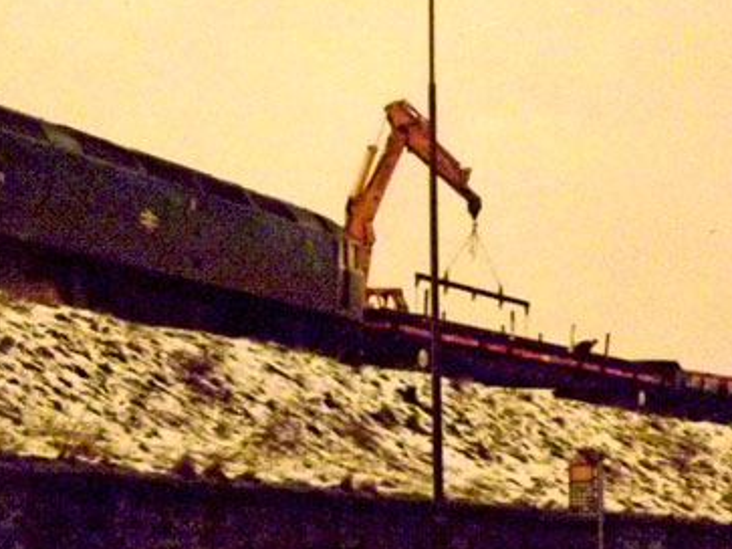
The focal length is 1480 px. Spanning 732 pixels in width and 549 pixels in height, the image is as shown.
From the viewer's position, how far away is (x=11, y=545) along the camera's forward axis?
1739 cm

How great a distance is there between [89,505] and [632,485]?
22422mm

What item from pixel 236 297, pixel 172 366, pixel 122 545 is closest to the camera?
pixel 122 545

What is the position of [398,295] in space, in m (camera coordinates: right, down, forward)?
(0.98, 0.64, 45.08)

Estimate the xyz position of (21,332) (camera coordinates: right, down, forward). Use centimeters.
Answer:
(-612, 102, 2625)

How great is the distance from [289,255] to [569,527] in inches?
399

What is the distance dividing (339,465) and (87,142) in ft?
27.9

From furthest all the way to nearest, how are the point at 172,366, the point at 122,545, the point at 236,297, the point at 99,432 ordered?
the point at 236,297
the point at 172,366
the point at 99,432
the point at 122,545

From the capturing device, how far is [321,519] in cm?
2243

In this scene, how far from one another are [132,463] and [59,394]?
399 centimetres

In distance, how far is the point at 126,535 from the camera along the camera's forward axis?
61.8ft

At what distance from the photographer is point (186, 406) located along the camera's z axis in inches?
1080

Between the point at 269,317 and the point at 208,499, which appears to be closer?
the point at 208,499

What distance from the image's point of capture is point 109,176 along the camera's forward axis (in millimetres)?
30413

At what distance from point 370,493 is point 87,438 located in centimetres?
473

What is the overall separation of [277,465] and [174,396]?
10.5 ft

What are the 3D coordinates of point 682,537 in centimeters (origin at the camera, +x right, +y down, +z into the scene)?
(703, 585, 3303)

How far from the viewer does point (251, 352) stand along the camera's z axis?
3246 centimetres

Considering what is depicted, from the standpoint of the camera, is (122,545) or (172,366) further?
(172,366)

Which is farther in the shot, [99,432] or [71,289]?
[71,289]

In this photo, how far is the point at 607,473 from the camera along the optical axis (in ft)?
125

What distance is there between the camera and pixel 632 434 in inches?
1708

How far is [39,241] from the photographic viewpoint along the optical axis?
93.9ft
